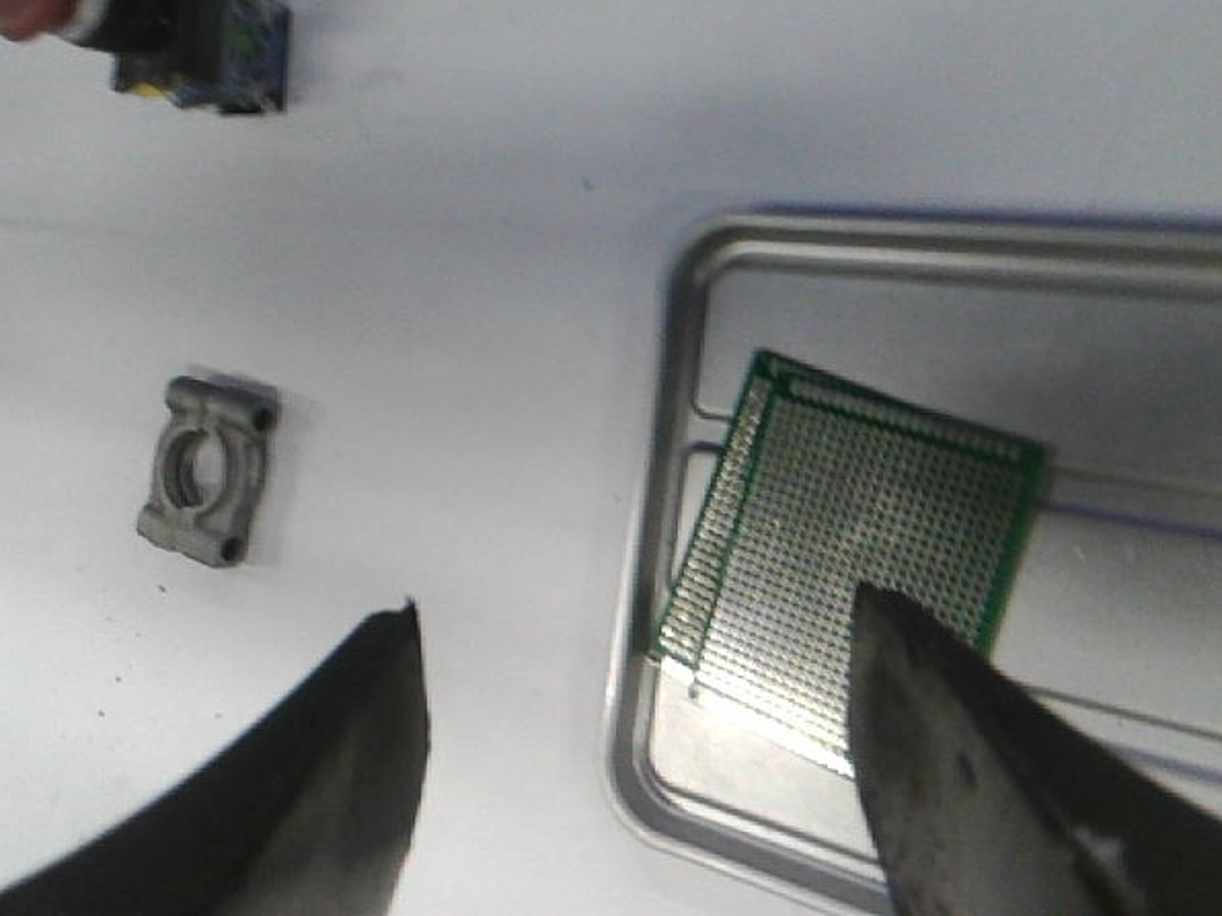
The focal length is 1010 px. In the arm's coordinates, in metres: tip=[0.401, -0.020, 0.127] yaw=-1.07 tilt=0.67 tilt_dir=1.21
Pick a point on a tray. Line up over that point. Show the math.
Tray: at (1122, 346)
Spot straight below the gripper: (888, 604)
Error right in the picture ≈ 0.050 m
Error up in the picture ≈ 0.051 m
Picture right, in the arm's axes = (cos(yaw), sin(yaw)) = (cos(-1.07), sin(-1.07)) = (0.480, -0.877)
Picture up, in the arm's axes = (-sin(yaw), cos(yaw)) = (0.877, 0.480)
Move = error right × picture right + error up × picture up = 0.050 × (0.480, -0.877) + 0.051 × (0.877, 0.480) = (0.069, -0.019) m
Goal = tip + move = (0.401, -0.020) + (0.069, -0.019) = (0.470, -0.039) m
Length of the move = √(0.069² + (-0.019)²) = 0.072 m
Lined up to begin with (within 0.02 m)? 0.072 ≥ 0.02, so no
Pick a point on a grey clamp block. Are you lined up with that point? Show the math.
Grey clamp block: at (196, 520)
Spot straight below the gripper: (888, 604)
Error right in the picture ≈ -0.206 m
Error up in the picture ≈ 0.024 m
Picture right, in the arm's axes = (cos(yaw), sin(yaw)) = (cos(-1.07), sin(-1.07)) = (0.480, -0.877)
Picture up, in the arm's axes = (-sin(yaw), cos(yaw)) = (0.877, 0.480)
Move = error right × picture right + error up × picture up = -0.206 × (0.480, -0.877) + 0.024 × (0.877, 0.480) = (-0.078, 0.192) m
Goal = tip + move = (0.401, -0.020) + (-0.078, 0.192) = (0.323, 0.172) m
Length of the move = √((-0.078)² + 0.192²) = 0.207 m
Lined up (within 0.02 m)? 0.207 ≥ 0.02, so no
